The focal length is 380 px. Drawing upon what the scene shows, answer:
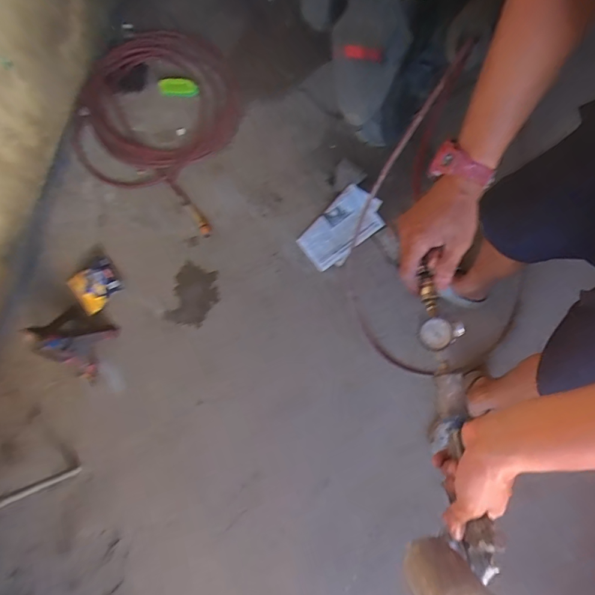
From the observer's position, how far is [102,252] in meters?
1.200

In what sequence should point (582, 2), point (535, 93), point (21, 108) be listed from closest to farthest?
point (582, 2)
point (535, 93)
point (21, 108)

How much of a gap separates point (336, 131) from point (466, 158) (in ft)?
3.115

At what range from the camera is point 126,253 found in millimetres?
1220

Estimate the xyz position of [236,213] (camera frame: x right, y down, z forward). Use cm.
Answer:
(-20.8, -28.5, 128.0)

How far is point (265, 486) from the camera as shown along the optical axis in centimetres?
111.6

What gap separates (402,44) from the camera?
820 millimetres

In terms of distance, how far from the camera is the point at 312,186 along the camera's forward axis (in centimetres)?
128.8

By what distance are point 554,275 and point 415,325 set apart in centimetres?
40.7

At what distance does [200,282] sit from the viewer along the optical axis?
124.7 centimetres

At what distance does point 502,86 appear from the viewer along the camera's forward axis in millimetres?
408

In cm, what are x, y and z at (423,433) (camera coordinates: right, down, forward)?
(38.2, 41.5, 114.9)

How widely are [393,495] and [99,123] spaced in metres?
1.438

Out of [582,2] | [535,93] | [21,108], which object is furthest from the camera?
[21,108]

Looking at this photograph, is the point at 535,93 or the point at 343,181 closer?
the point at 535,93

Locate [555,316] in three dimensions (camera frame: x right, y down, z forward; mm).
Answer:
(727, 53, 1065)

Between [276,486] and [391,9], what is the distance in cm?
123.2

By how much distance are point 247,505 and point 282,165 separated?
1.075 meters

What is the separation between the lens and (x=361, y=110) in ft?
2.979

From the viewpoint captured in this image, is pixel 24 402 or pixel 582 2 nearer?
pixel 582 2

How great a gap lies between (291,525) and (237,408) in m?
0.371

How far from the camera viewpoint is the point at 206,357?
119.3 centimetres

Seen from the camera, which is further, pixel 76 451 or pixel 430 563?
pixel 76 451
